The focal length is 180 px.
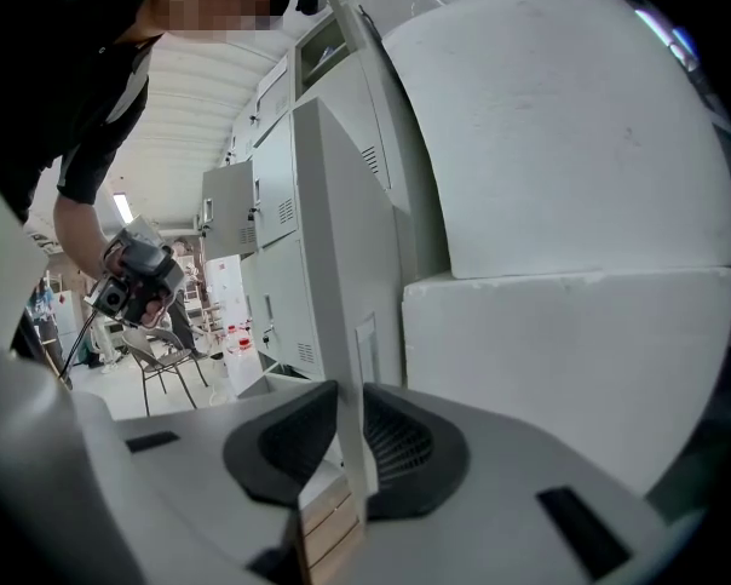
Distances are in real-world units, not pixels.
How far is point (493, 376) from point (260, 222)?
0.78 m

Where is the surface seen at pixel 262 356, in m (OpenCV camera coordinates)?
(-0.560, 0.350, 0.882)

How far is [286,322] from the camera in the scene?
598 millimetres

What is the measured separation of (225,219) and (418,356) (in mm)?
865

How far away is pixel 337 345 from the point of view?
110 mm

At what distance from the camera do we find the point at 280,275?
1.898ft

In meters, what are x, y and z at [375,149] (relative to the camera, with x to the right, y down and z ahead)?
(0.023, -0.289, 0.317)

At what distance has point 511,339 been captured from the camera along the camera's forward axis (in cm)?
17.3

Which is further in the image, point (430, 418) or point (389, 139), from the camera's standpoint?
point (389, 139)

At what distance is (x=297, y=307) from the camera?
55.0cm

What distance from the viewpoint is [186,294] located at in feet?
11.21

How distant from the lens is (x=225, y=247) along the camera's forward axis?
64.2cm

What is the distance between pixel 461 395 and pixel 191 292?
5.53 meters

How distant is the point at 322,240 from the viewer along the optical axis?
0.348 ft

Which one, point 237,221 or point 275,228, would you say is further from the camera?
point 237,221

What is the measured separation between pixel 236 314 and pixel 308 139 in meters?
2.16

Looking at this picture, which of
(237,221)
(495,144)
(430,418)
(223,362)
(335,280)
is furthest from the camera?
(223,362)

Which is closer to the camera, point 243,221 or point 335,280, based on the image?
point 335,280

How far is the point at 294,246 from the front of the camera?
512mm

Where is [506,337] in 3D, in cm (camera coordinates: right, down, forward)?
(15.9, 5.0, 17.6)

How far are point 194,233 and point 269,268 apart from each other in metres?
5.02

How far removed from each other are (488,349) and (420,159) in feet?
1.20

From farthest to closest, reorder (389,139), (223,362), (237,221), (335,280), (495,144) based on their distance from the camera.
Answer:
(223,362), (237,221), (389,139), (495,144), (335,280)
